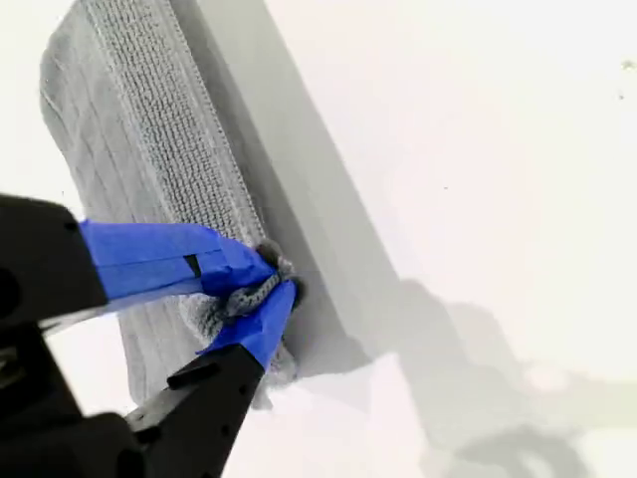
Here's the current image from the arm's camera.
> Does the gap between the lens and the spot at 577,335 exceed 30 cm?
No.
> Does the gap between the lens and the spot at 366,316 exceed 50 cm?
No.
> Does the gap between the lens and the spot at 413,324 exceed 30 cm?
No.
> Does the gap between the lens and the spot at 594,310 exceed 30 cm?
No.
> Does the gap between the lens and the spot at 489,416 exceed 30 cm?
No.
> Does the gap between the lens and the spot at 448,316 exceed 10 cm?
Yes.
